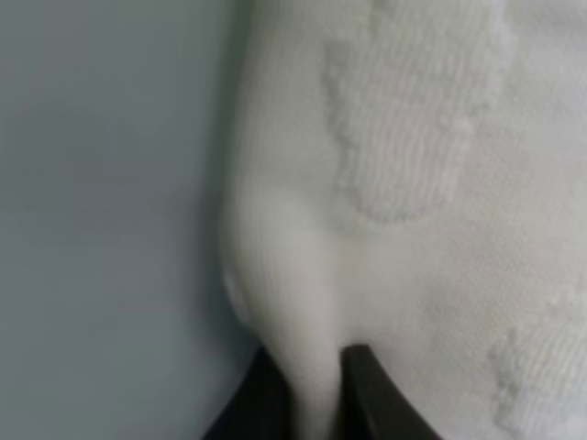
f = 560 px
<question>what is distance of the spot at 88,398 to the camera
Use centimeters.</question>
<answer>12.0 centimeters or so.</answer>
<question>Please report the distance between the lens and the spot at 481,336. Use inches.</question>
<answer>About 4.4 inches from the camera.</answer>
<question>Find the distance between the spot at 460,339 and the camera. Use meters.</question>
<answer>The camera is 0.111 meters from the spot at 460,339.</answer>
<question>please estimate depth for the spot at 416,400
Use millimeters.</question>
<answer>Approximately 113 millimeters.</answer>
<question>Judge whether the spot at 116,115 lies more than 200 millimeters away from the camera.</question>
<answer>No</answer>
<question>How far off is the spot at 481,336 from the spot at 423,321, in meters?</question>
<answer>About 0.012 meters apart.</answer>
